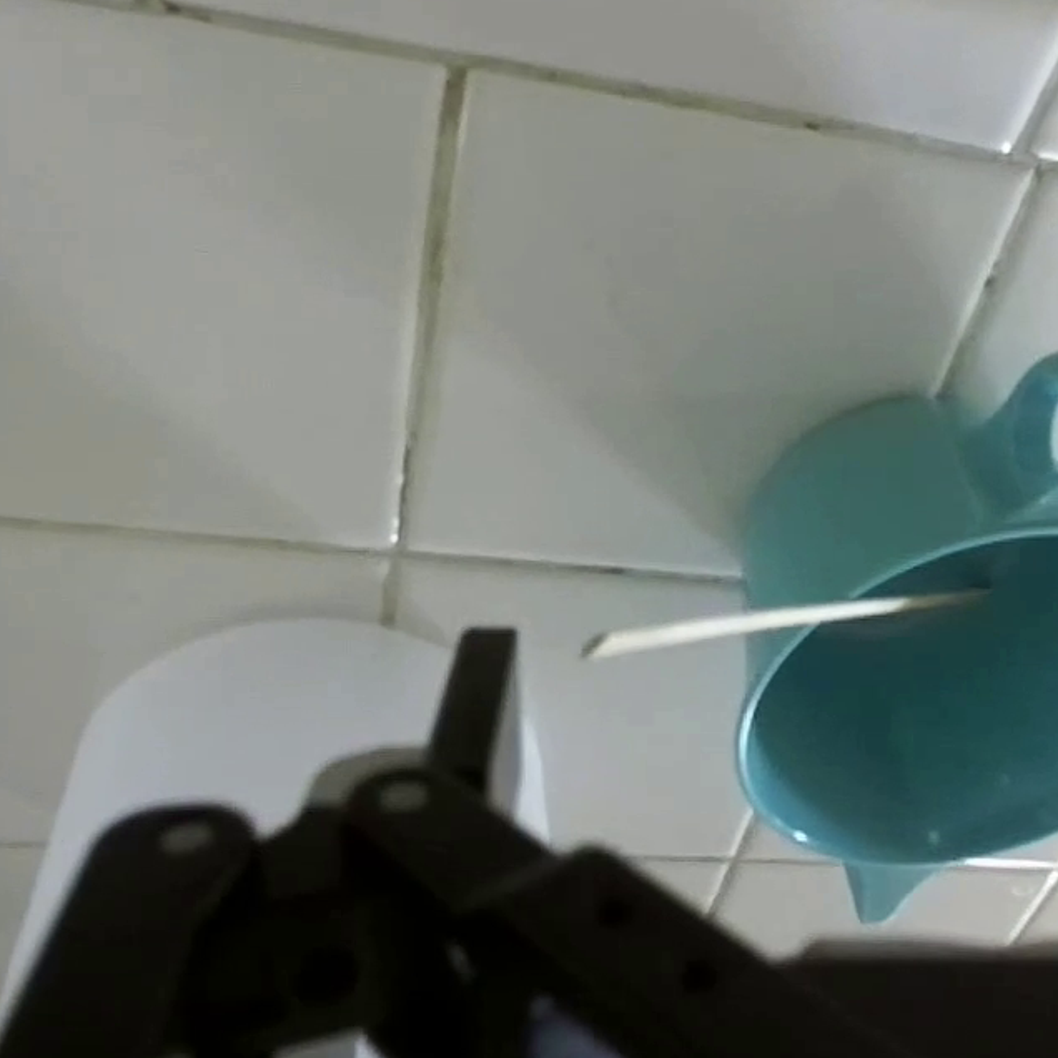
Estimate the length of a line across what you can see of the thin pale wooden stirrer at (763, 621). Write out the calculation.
Actual size ≈ 9.2 cm
Endpoints: (583, 648), (978, 590)
Size in pixels = √((978 - 583)² + (648 - 590)²) = 399 px
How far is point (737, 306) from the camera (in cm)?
24.9
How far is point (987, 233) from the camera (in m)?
0.244
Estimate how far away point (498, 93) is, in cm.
21.7
